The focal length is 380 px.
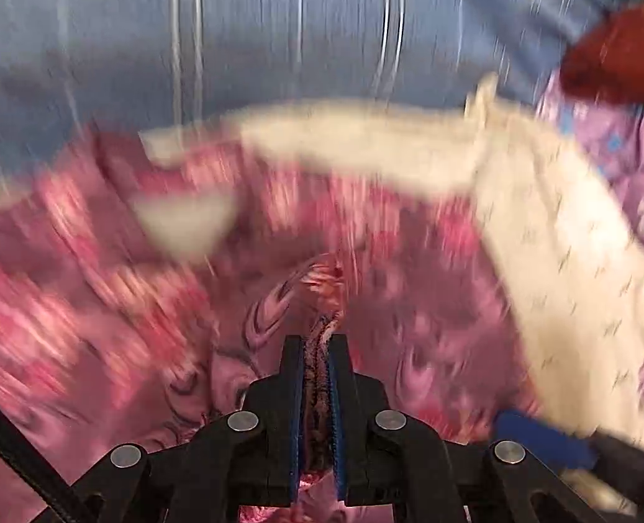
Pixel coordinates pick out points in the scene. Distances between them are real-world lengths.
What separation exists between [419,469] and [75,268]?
188 mm

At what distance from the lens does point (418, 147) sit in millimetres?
258

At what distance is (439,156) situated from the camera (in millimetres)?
263

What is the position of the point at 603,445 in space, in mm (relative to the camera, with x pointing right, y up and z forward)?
(134, -90, 130)

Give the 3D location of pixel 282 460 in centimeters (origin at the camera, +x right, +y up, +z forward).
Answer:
(-0.7, -4.0, 6.9)

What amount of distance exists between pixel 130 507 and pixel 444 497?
2.02 inches

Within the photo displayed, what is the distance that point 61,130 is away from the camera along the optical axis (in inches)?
7.94

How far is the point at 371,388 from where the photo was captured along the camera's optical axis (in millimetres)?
90

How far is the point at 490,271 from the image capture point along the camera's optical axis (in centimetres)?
22.6

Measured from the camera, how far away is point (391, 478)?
0.210ft

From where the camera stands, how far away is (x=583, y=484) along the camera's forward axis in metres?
0.12

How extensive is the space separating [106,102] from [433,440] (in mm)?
250

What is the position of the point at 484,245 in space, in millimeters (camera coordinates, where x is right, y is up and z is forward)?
(106, 10, 236)

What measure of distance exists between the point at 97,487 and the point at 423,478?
56mm

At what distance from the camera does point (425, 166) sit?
256 millimetres

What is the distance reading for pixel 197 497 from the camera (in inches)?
2.05
